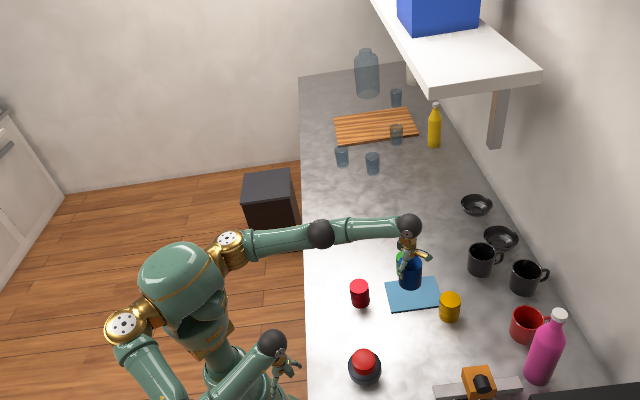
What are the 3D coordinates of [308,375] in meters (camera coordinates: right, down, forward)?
(-0.035, 0.540, 1.264)

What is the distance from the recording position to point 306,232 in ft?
3.802

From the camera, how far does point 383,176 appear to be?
1.980 metres

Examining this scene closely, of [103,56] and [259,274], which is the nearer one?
[259,274]

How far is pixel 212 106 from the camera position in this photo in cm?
349.6

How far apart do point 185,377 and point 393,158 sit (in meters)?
1.685

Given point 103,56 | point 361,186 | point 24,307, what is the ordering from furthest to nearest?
1. point 103,56
2. point 24,307
3. point 361,186

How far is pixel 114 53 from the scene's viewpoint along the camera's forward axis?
3175 millimetres

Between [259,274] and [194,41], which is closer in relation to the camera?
[259,274]

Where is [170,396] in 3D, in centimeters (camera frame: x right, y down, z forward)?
(-33.4, 43.9, 91.7)

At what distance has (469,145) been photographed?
2.028 metres

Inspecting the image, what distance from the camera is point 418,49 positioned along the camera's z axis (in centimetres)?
128.8

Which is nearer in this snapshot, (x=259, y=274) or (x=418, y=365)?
(x=418, y=365)

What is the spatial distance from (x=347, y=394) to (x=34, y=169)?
3.615 meters

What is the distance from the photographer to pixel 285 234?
1.162 meters

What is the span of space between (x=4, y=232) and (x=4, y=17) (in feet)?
5.235

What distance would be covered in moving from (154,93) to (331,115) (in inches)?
67.83

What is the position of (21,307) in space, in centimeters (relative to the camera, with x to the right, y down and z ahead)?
(-212.6, 76.6, 292.3)

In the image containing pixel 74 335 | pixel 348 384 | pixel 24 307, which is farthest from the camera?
pixel 24 307

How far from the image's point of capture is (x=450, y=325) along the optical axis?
132.6 centimetres

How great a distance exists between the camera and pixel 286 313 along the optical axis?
101.16 inches

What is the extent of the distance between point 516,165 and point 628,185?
22.98 inches

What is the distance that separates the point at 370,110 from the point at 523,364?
5.524 feet
